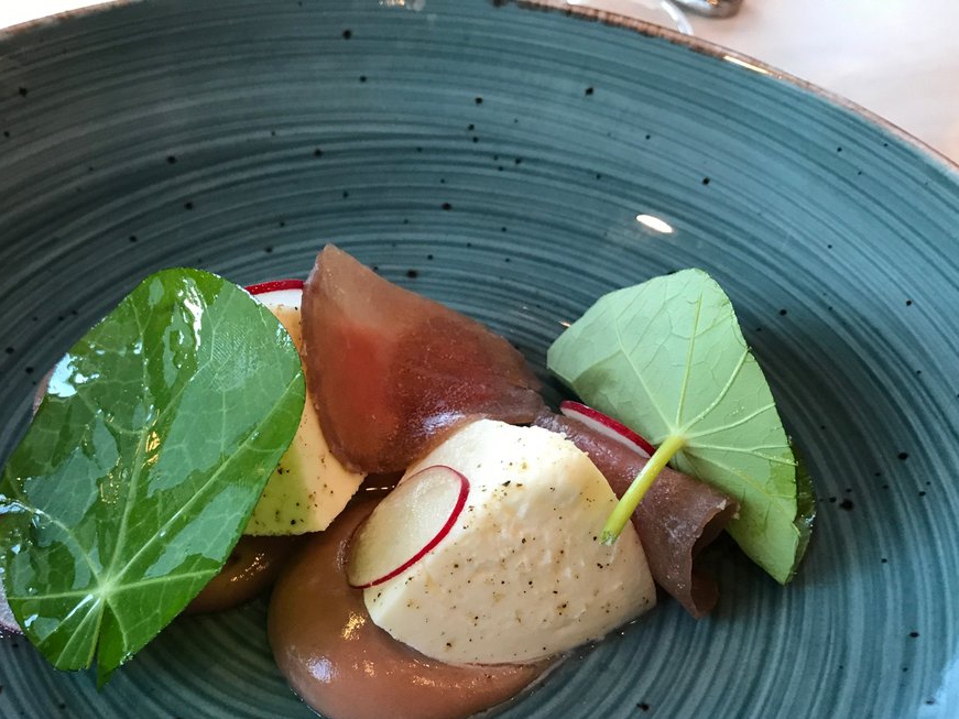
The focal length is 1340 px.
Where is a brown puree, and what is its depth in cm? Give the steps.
Location: (367, 653)
Edges: (278, 584), (468, 716)
Span in pixels = sqrt((468 - 278)^2 + (716 - 584)^2) = 231 px
True span: about 3.9 cm
Depth = focal length * true span / span in pixels = 1340 * 3.9 / 231 = 22.6 cm
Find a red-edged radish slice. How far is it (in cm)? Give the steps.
Location: (405, 524)
Edges: (349, 583), (458, 474)
Span in pixels = sqrt((458 - 349)^2 + (583 - 474)^2) = 154 px
True span: about 2.6 cm
Depth = focal length * true span / span in pixels = 1340 * 2.6 / 154 = 22.6 cm
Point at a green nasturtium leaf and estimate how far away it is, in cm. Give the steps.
Location: (141, 467)
Edges: (42, 653), (237, 289)
Span in pixels = sqrt((237 - 42)^2 + (653 - 289)^2) = 413 px
True span: about 6.6 cm
Depth = focal length * true span / span in pixels = 1340 * 6.6 / 413 = 21.4 cm
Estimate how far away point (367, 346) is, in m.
0.237
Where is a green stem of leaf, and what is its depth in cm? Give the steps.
Location: (641, 487)
Edges: (602, 542), (679, 434)
Span in pixels = sqrt((679 - 602)^2 + (542 - 434)^2) = 133 px
True span: about 2.2 cm
Depth = focal length * true span / span in pixels = 1340 * 2.2 / 133 = 22.2 cm
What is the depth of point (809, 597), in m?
0.223
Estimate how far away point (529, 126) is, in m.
0.261
